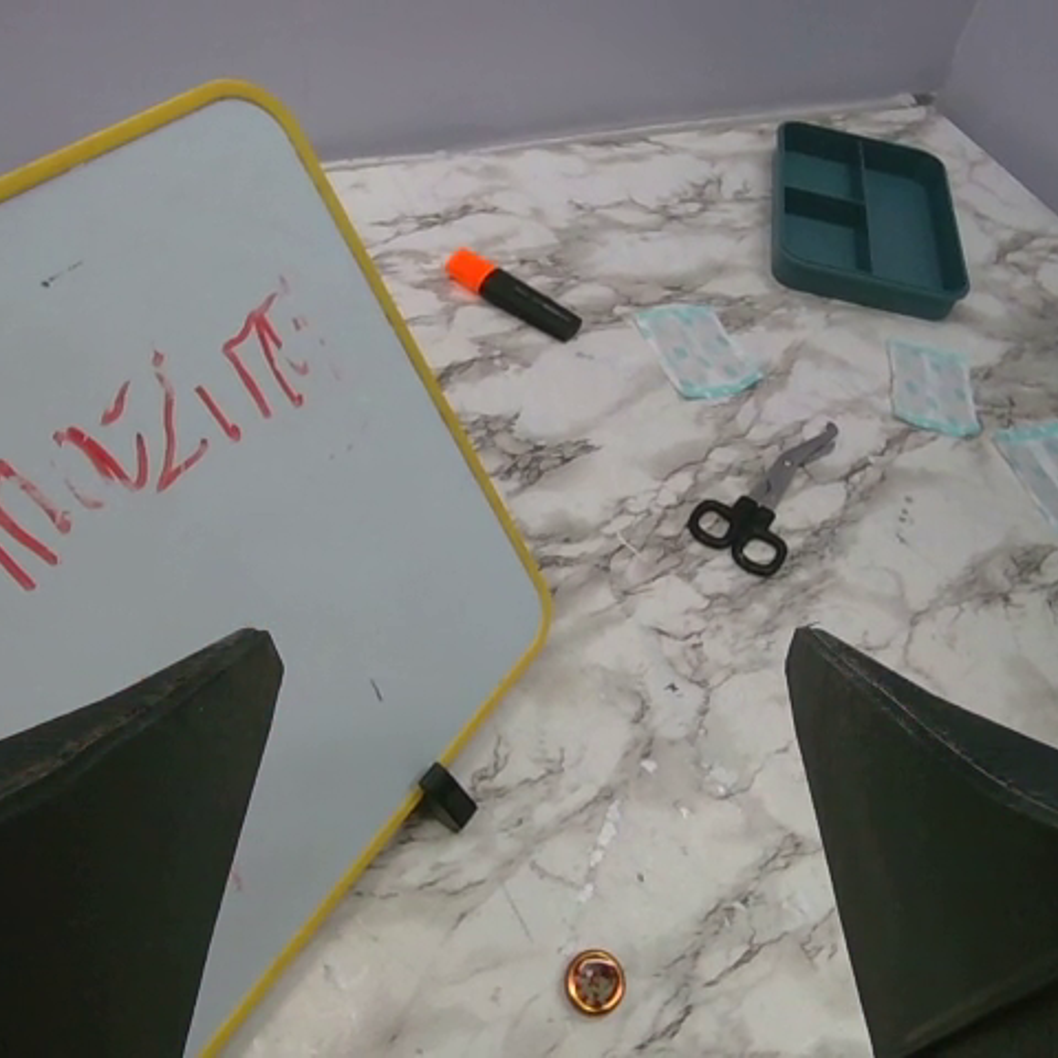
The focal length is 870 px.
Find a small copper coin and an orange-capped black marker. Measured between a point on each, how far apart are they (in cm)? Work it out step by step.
Small copper coin: pixel (596, 986), depth ≈ 36.8 cm
Orange-capped black marker: pixel (512, 296), depth ≈ 60.5 cm
Offset across the image ≈ 36.5 cm
Depth offset = 60.5 - 36.8 = 23.7 cm
Total distance = sqrt(offset across the image^2 + depth offset^2) = sqrt(36.5^2 + 23.7^2) = 43.5 cm
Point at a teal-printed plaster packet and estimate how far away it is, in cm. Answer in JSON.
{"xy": [708, 369], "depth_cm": 61.1}
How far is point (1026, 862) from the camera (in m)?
0.07
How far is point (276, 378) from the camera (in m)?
0.32
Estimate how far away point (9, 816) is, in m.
0.08
